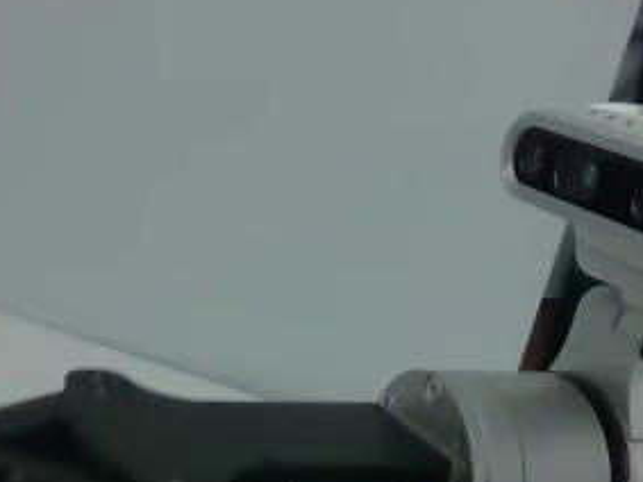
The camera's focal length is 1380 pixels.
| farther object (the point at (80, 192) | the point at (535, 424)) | the point at (80, 192) |
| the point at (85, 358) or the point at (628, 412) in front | the point at (628, 412) |
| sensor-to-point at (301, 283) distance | 84.0 cm |
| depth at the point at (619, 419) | 36.9 cm |
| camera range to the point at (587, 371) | 37.9 cm |
